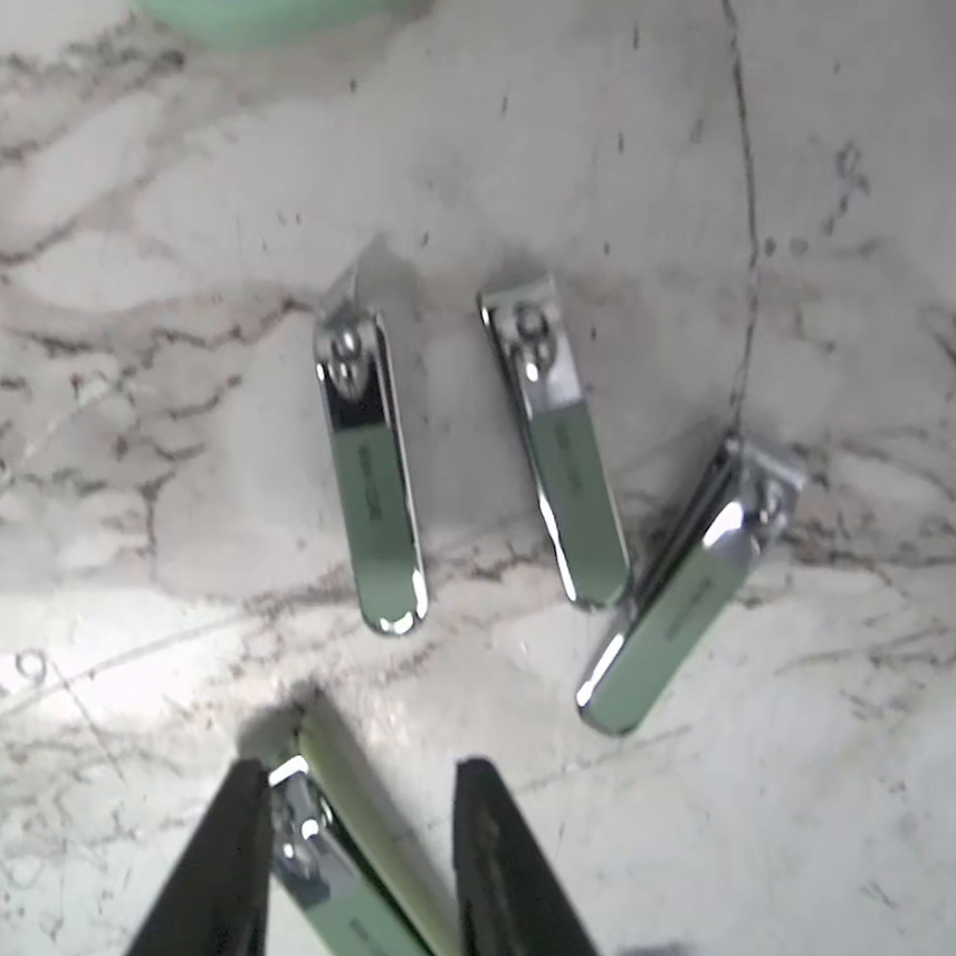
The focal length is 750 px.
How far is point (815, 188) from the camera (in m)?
0.126
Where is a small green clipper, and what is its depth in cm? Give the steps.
Pixel: (360, 398)
Opposite edges: (341, 281), (395, 634)
Apparent size = √((395 - 341)² + (634 - 281)²) = 357 px
Physical size ≈ 5.9 cm
Depth = focal length · physical size / apparent size = 750 · 5.9 / 357 = 12.4 cm
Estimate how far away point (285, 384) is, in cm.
13.2
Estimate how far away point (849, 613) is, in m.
0.136
